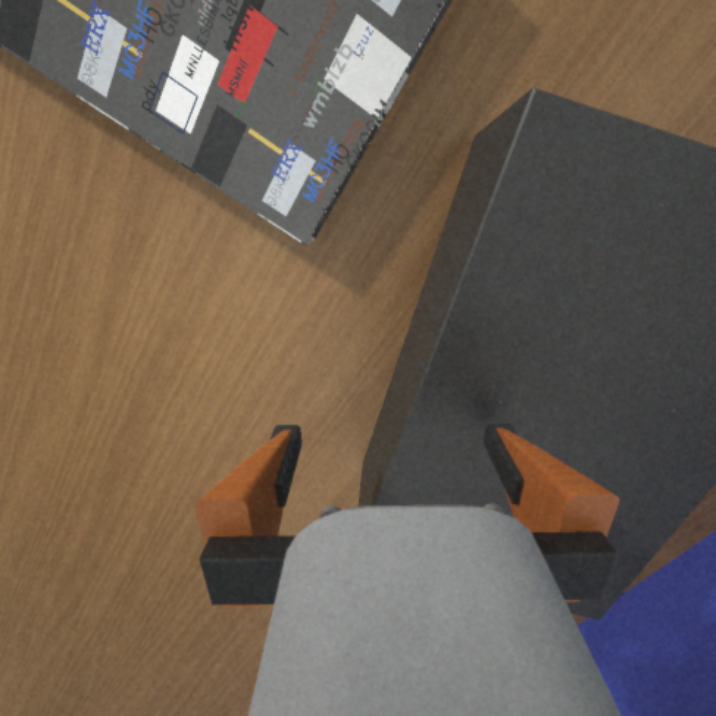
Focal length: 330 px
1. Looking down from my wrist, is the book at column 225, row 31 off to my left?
yes
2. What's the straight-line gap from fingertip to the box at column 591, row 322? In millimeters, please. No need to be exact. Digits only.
82
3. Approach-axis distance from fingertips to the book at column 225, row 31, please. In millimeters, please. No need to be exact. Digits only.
65
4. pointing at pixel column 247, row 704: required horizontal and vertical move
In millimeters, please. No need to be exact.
left by 138 / down by 410
